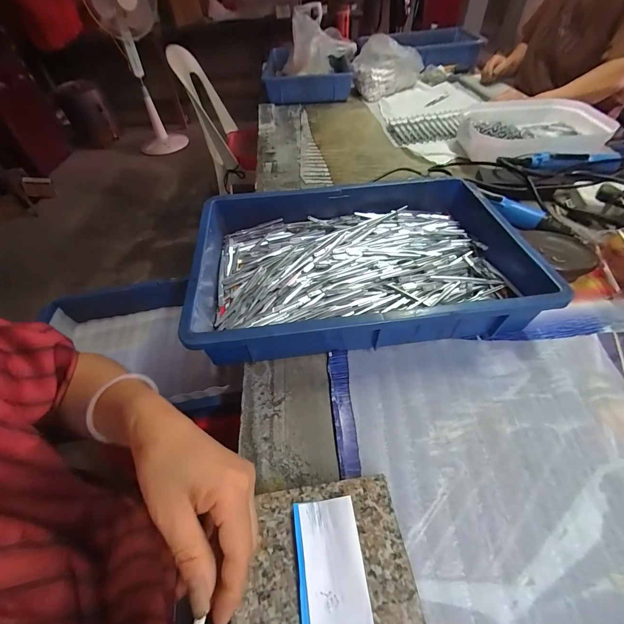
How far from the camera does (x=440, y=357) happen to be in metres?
0.377

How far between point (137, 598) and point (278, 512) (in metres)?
0.186

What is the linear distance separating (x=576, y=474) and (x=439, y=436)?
12.4 centimetres

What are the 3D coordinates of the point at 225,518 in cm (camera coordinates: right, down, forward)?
(-5.5, 13.1, 19.5)

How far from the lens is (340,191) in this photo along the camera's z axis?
0.497 metres

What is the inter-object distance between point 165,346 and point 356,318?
44.3 centimetres

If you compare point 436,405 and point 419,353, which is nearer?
point 436,405

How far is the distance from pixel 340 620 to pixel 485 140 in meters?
0.802

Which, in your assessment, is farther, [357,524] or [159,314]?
[159,314]

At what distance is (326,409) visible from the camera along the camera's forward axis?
344 mm

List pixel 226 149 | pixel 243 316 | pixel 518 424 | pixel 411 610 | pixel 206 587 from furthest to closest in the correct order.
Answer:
pixel 226 149 > pixel 243 316 > pixel 518 424 > pixel 411 610 > pixel 206 587

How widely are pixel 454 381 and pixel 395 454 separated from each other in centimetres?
11.3

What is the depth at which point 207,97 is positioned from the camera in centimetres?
139.0

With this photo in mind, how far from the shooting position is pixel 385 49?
98.1 cm

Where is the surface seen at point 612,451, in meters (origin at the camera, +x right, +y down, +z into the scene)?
(0.296, 0.137, 0.308)

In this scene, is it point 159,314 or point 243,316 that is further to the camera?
point 159,314

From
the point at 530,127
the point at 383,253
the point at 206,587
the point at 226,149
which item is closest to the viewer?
the point at 206,587

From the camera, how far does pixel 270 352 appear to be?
35.8cm

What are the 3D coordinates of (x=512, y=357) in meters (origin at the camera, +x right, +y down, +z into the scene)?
(0.243, 0.055, 0.377)

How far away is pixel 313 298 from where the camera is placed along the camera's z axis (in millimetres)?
407

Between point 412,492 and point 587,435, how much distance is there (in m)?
0.196

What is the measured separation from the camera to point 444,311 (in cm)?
33.3

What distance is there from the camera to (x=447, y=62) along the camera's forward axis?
1.190 m
